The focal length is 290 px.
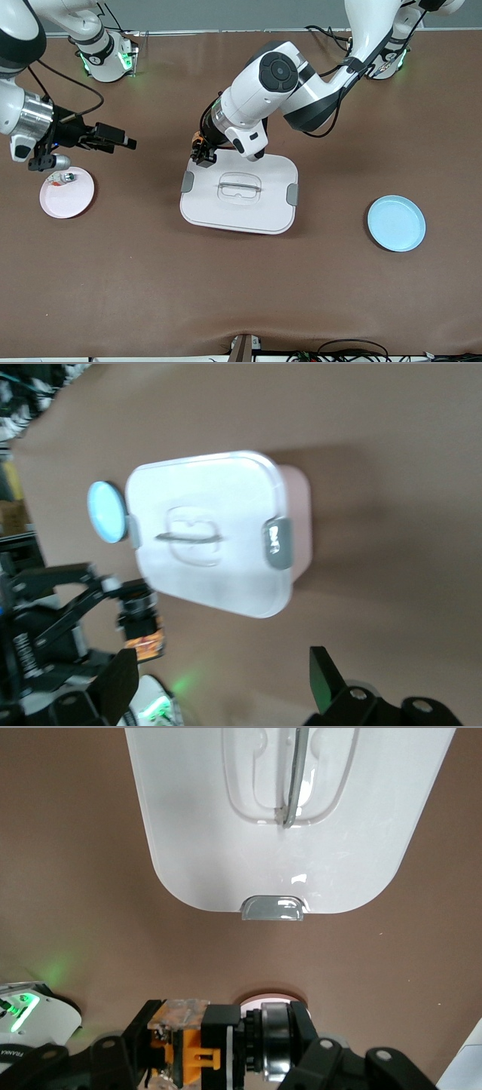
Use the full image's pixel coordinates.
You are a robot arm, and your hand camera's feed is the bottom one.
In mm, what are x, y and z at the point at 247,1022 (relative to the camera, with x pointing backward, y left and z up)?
(-131, -2, -50)

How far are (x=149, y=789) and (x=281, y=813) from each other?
0.108 m

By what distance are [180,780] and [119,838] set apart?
0.229 metres

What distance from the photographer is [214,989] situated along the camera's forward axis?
24.61 inches

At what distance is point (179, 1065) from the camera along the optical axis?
0.119 m

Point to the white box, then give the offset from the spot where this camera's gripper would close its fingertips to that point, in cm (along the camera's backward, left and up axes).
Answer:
[218, 841], offset (-9.3, 1.2, 12.4)

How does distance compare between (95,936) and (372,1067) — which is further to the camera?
(95,936)

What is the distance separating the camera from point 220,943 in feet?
1.781

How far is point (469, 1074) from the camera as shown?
2.870ft

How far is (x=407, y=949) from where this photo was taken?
1.810ft

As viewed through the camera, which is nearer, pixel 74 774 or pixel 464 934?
pixel 74 774

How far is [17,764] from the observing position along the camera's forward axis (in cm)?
35.9

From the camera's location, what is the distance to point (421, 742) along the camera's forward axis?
8.26 inches

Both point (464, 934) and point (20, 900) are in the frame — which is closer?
point (20, 900)

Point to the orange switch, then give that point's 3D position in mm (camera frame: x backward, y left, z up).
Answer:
(191,1053), at (-119, 22, -58)

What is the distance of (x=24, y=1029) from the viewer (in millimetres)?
602

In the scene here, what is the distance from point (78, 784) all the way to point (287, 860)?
0.976ft

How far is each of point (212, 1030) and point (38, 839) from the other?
44.0cm

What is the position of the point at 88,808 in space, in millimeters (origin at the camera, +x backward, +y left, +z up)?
(-391, 209, 140)
